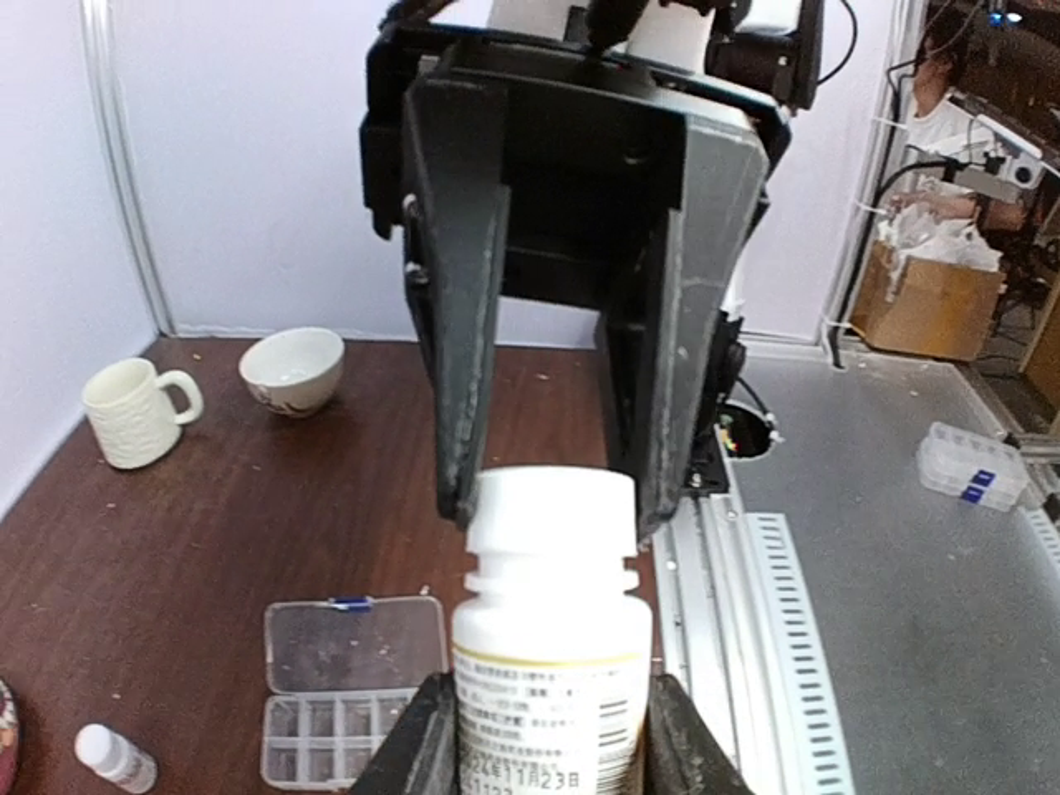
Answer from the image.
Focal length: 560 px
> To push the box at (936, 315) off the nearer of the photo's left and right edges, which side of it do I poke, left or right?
left
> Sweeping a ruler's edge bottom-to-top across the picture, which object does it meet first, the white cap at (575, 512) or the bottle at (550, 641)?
the bottle
